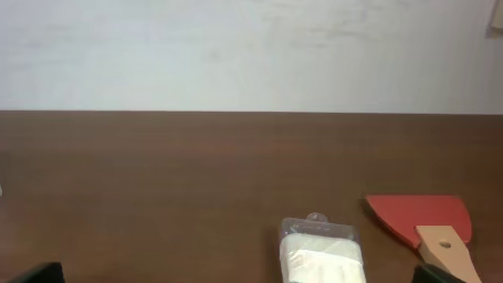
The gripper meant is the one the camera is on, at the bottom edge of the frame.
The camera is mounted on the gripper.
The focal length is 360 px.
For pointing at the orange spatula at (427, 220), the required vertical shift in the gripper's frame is down.
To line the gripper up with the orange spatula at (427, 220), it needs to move 19 centimeters right.
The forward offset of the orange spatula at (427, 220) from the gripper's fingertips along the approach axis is 22 centimeters.
